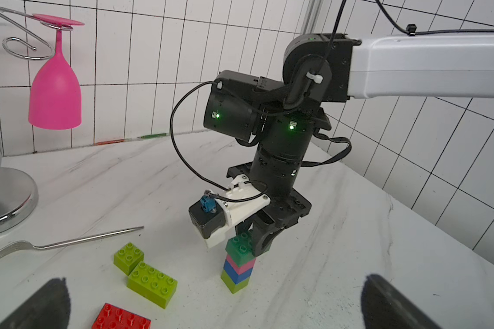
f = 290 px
For the fingertips to be even with the metal fork, the arm must advance 244mm.
Relative to my fingers, the metal fork is on my left.
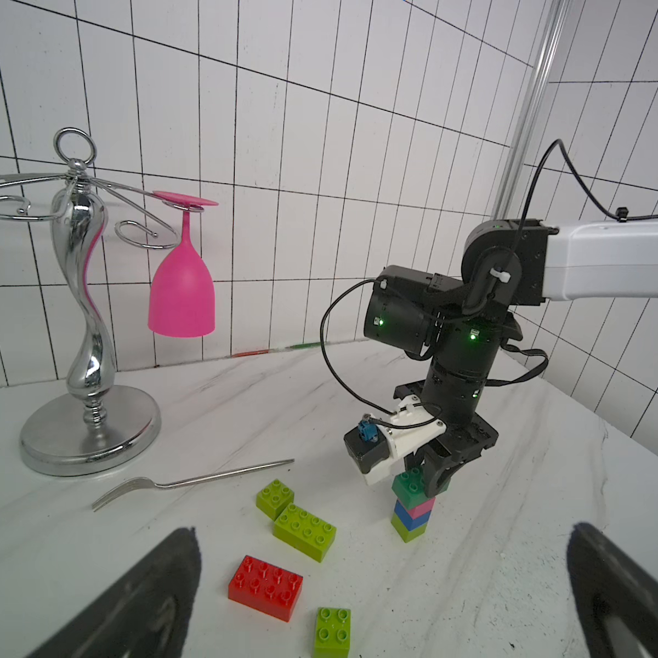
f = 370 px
For the fingertips to be even with the metal fork, the arm must advance 246mm.
Relative to my fingers, the metal fork is on my left.
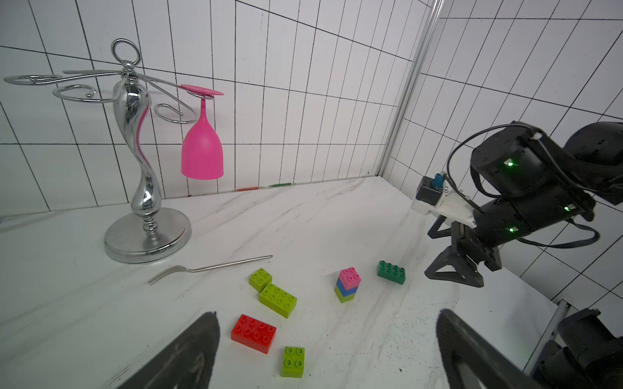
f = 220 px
For the fingertips to be even with the lime brick at (275, 297), the arm must advance 215mm.
Relative to my fingers, the pink brick at (349, 277) is on my right.
